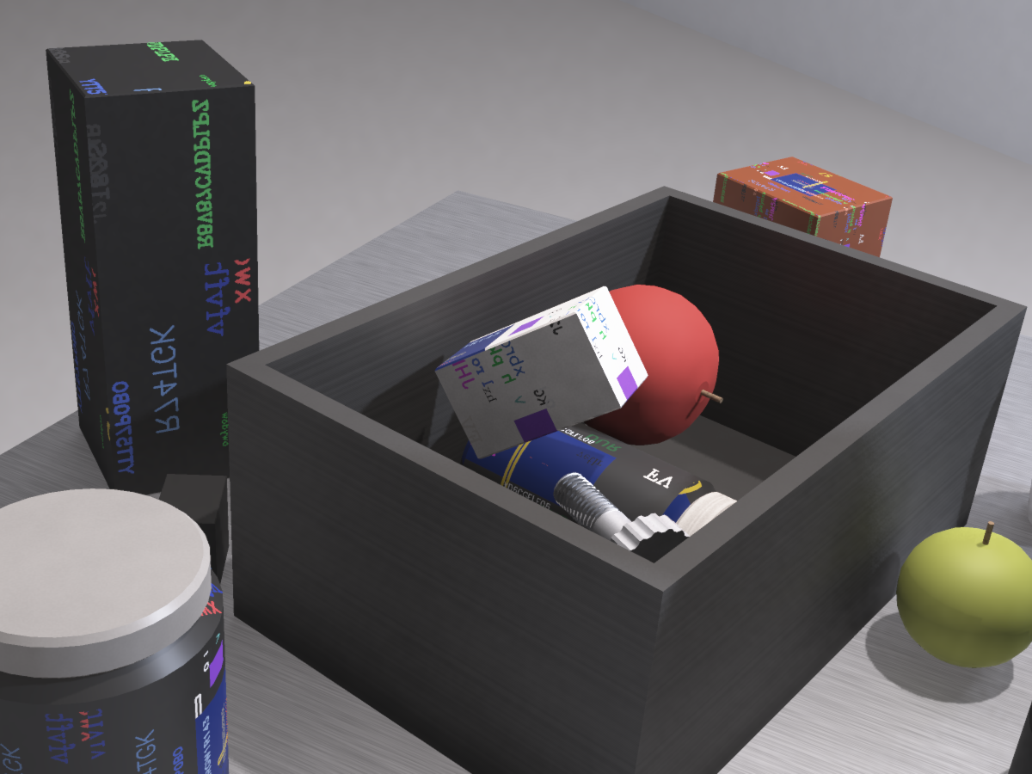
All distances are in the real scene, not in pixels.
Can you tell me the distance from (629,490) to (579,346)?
7.1 centimetres

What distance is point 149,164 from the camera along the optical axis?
1.892ft

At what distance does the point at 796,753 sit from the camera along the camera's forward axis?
530 mm

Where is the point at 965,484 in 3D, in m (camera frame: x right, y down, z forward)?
(0.214, 0.047, 0.653)

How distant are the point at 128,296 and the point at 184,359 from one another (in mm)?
42

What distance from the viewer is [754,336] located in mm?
714

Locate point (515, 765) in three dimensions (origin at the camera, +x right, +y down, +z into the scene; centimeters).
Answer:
(0.0, 13.5, 48.9)

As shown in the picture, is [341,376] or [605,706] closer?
[605,706]

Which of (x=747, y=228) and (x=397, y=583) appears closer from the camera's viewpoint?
(x=397, y=583)

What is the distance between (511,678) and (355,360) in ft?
0.515

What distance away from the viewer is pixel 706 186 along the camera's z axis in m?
3.232

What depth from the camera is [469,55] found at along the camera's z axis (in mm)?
4086

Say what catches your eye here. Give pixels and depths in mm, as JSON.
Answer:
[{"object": "box", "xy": [156, 249], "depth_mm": 596}]

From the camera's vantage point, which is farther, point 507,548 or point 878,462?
point 878,462

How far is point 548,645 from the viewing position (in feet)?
1.497

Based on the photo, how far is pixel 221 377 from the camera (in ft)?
2.101

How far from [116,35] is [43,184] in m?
1.222

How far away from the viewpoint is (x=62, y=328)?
92.70 inches
